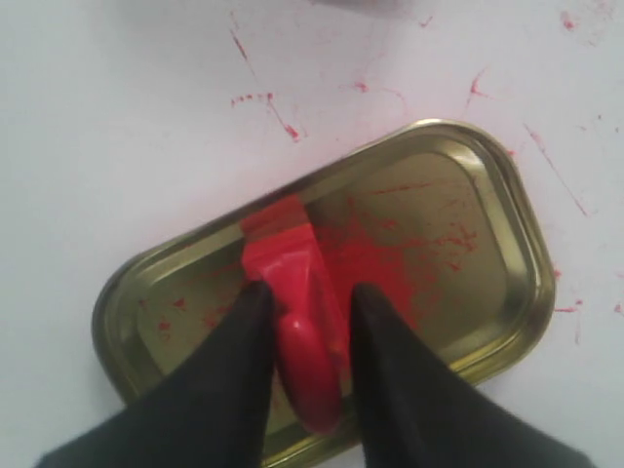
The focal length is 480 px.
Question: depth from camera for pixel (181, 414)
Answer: 0.072 metres

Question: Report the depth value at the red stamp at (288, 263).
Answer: 0.126 metres

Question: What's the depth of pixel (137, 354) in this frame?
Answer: 0.152 metres

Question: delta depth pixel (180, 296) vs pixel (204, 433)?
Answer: 0.085 metres

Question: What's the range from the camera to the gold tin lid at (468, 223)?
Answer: 0.158 metres

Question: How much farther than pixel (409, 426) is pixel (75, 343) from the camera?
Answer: 0.086 metres

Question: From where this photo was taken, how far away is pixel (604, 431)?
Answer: 0.180 metres

